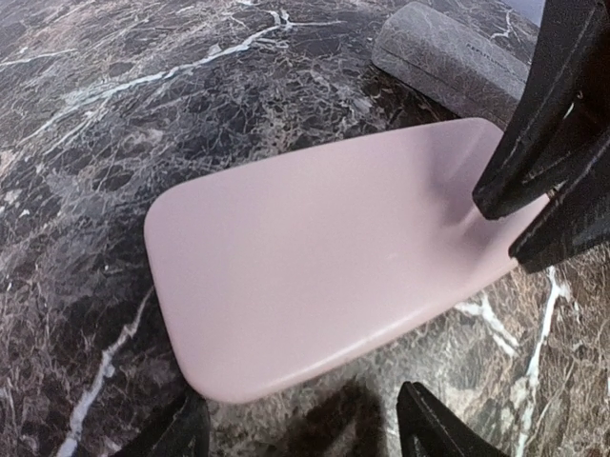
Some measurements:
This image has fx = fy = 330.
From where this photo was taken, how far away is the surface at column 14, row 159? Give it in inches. 4.9in.
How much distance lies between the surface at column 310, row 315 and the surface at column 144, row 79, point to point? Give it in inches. 6.2in.
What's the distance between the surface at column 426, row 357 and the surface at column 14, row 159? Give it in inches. 8.6in.
